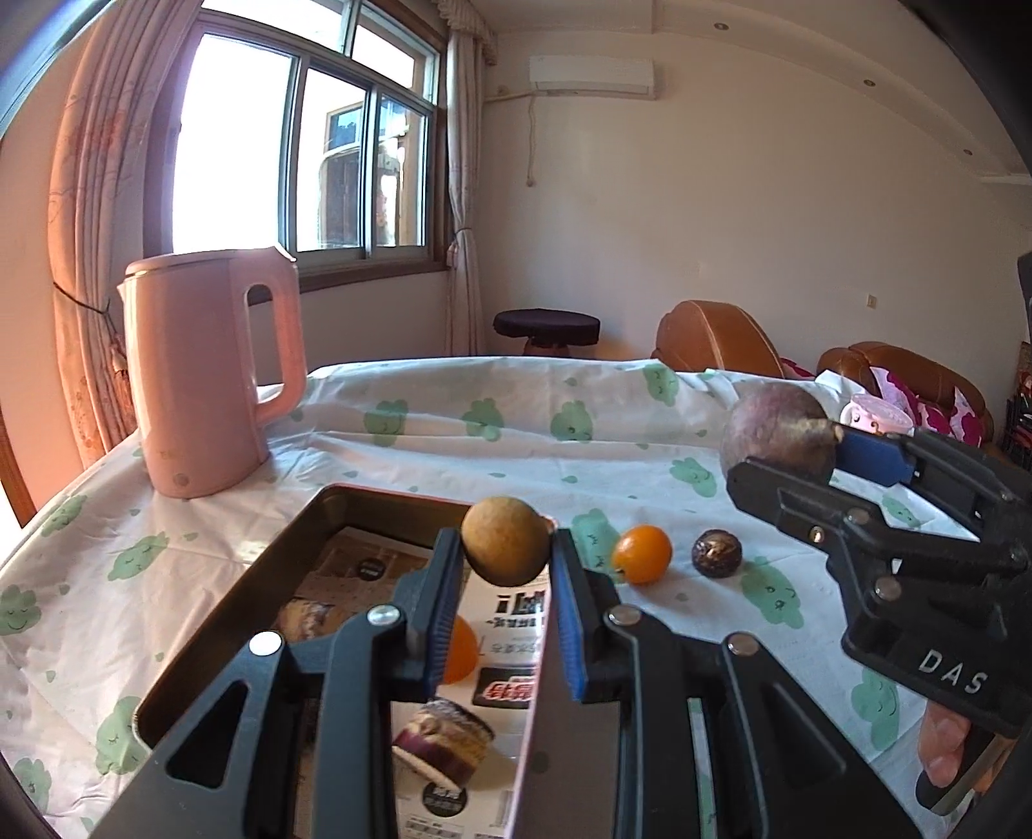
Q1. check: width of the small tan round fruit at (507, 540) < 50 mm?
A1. Yes.

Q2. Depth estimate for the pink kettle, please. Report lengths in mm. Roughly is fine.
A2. 266 mm.

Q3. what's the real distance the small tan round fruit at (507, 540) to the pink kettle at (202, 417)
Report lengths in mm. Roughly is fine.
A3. 310 mm.

